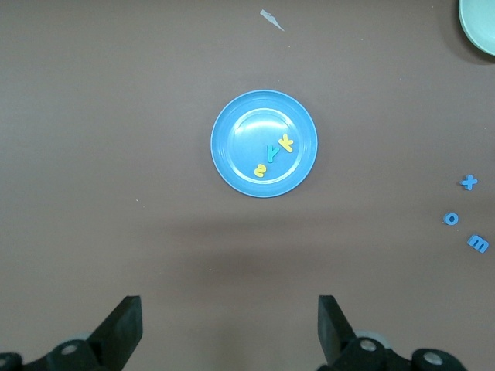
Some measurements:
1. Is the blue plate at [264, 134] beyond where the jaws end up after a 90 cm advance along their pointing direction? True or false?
false
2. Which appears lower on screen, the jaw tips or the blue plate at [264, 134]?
the jaw tips
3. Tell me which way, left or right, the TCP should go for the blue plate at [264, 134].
right
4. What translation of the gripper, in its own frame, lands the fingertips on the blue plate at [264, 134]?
right by 3.6 cm, up by 12.8 cm, forward by 41.6 cm
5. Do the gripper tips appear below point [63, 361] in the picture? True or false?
false
